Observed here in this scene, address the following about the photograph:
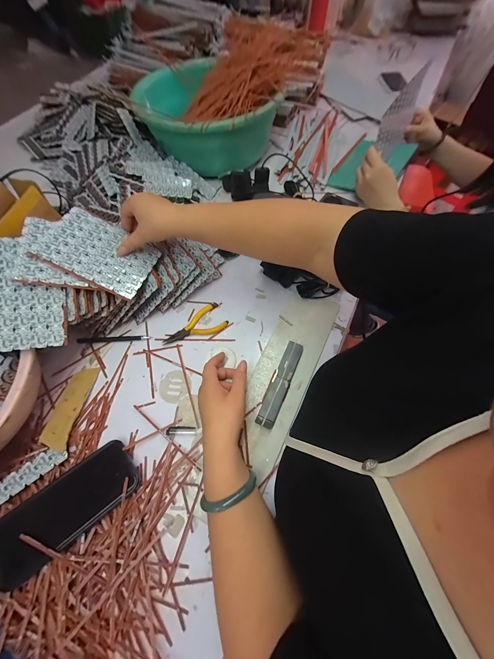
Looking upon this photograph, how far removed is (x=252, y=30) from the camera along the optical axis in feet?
2.219

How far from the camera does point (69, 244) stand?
0.363m

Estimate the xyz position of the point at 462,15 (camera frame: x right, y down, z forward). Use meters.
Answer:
(0.940, -1.369, 1.021)

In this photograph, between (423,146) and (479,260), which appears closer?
(479,260)

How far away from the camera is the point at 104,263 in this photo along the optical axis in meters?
0.376

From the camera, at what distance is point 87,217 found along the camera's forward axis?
0.390 metres

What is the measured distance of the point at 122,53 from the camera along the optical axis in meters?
0.895

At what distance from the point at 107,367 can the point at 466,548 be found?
1.551 ft

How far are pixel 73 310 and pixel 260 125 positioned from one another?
556mm

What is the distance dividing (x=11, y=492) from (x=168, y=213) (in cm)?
43.9

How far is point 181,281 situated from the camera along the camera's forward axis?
43.2cm

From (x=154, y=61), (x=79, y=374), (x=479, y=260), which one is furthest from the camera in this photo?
(x=154, y=61)

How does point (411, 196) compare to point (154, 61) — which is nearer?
point (154, 61)

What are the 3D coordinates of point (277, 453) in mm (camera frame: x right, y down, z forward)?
(43, 178, 337)

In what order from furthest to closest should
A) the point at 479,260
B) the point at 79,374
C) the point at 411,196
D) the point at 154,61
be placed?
the point at 411,196, the point at 154,61, the point at 79,374, the point at 479,260

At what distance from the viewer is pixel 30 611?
0.876 ft

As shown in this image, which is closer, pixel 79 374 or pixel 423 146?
pixel 79 374

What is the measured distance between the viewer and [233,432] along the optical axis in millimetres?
292

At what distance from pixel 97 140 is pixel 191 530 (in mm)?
937

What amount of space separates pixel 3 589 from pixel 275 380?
15.76 inches

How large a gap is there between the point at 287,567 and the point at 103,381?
366 millimetres

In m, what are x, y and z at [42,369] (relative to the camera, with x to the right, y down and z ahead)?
(-0.367, 0.072, 0.419)

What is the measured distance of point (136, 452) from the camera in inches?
13.91
